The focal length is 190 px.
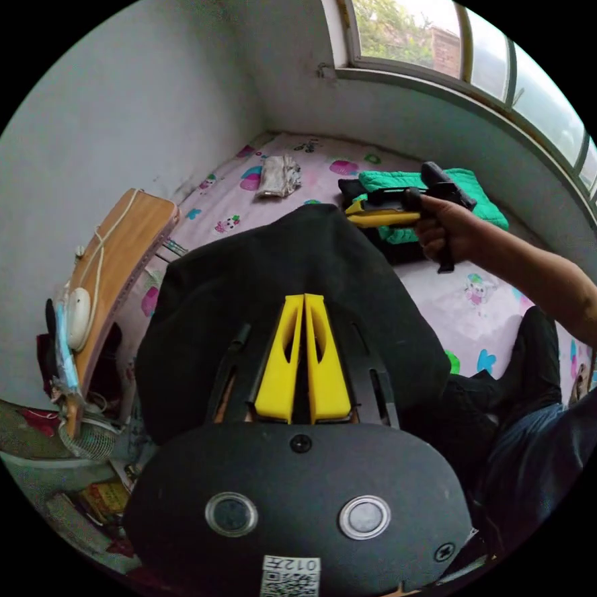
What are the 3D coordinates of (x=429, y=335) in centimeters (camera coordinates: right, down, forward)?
(17.4, 4.8, 21.2)

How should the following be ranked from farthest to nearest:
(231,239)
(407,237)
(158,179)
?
1. (158,179)
2. (407,237)
3. (231,239)

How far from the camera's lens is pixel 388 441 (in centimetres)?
4.5

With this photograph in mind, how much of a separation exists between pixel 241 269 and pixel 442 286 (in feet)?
2.676

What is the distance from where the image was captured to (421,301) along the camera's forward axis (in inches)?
26.61

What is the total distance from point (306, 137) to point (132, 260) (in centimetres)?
159.8

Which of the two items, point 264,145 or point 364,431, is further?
point 264,145

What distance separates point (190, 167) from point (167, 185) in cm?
22.0

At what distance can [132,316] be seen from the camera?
0.890 m

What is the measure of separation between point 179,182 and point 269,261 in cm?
131.8

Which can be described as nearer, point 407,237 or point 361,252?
point 361,252

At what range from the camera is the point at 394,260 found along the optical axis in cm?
71.8

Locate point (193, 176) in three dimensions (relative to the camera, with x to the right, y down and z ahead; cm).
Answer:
(-76.5, -90.2, 109.3)

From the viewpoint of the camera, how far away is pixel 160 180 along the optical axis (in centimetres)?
89.8

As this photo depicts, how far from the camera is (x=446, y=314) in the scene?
639 millimetres

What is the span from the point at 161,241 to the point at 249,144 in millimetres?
1527

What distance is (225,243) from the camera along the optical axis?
1.163ft

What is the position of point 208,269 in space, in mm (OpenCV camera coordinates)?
(-170, -55, 332)

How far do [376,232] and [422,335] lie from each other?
0.594 m

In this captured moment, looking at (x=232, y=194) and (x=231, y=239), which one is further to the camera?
(x=232, y=194)

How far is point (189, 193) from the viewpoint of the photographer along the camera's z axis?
114.5 cm

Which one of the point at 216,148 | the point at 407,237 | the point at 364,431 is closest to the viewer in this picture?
the point at 364,431

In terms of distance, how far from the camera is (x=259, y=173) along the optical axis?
1.117 meters
